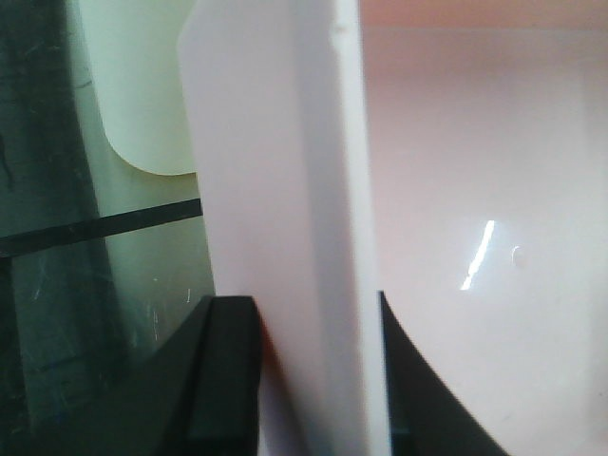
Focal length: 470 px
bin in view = Yes.
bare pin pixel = Bare pin not visible.
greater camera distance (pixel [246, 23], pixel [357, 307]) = pixel [246, 23]
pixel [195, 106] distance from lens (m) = 0.148
